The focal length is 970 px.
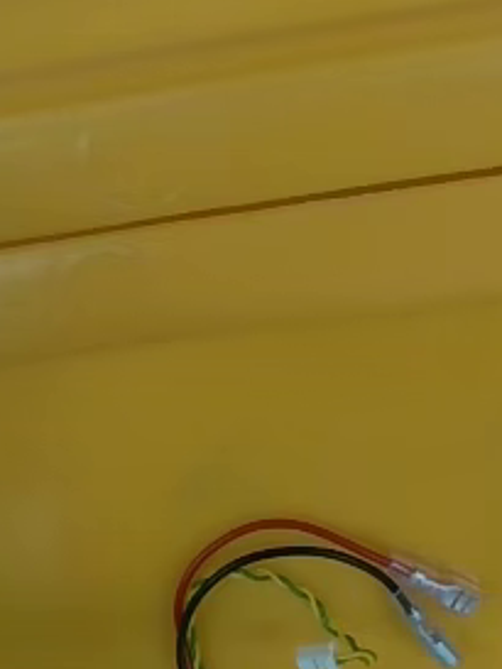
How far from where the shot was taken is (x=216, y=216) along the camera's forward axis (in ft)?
0.399

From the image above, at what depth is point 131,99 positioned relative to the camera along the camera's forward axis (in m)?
0.119

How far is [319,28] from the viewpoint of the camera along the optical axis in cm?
17.4

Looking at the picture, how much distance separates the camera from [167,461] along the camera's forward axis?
201 millimetres

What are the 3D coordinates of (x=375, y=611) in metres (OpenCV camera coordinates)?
(0.027, 0.061, 0.207)

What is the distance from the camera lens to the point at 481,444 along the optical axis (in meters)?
0.193

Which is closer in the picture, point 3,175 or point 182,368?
point 3,175

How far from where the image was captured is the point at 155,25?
0.177m

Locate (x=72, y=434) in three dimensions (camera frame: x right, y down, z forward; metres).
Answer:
(-0.036, 0.021, 0.201)

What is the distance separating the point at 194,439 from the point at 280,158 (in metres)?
0.092

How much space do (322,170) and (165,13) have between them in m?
0.072

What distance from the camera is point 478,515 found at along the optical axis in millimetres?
198

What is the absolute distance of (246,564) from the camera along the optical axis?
0.675ft

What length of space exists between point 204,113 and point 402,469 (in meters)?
0.102

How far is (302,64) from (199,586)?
12.7 cm

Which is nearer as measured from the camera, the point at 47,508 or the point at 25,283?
the point at 25,283

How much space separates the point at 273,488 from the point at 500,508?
48 mm

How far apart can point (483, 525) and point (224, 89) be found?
118 mm

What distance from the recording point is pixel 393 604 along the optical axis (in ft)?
0.675

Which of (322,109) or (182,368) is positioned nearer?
(322,109)

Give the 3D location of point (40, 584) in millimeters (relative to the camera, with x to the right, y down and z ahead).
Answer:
(-46, 55, 212)
